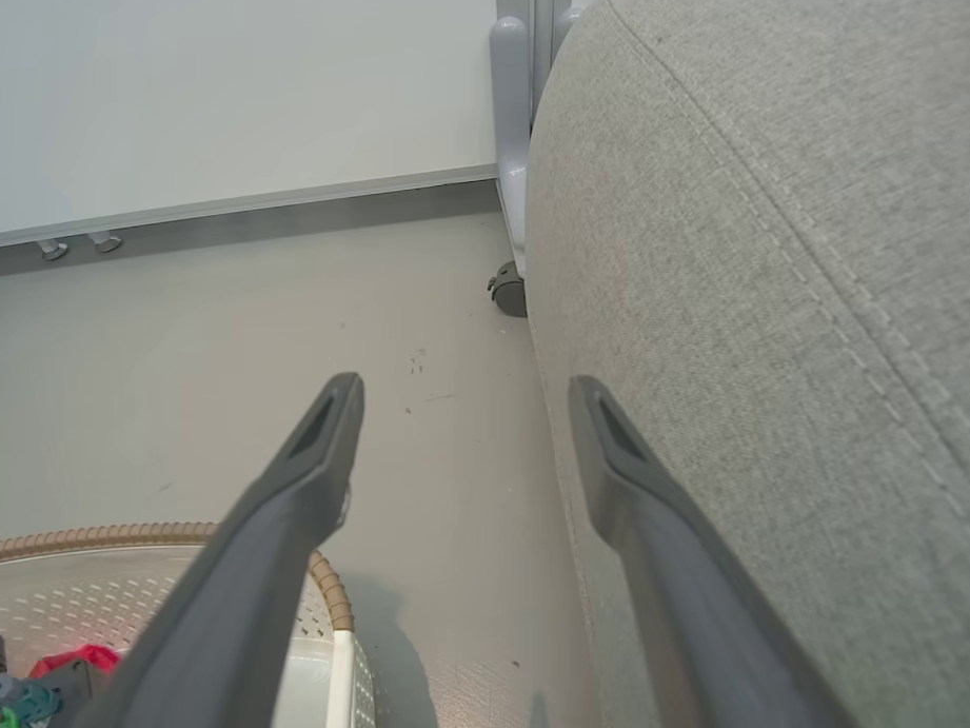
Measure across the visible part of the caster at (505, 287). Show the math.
Actual size ~ 5.9 cm
Edges: (504, 264), (508, 315)
Size in the image = sqrt((508 - 504)**2 + (315 - 264)**2) = 51 px
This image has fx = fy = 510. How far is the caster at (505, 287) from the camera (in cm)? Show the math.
Distance from the camera = focal length * actual size / size in the image = 510 * 5.9 / 51 = 59.0 cm
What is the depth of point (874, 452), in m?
0.101
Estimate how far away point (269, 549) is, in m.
0.071
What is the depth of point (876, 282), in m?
0.113
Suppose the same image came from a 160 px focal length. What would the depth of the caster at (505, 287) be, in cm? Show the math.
Distance from the camera = focal length * actual size / size in the image = 160 * 5.9 / 51 = 18.5 cm
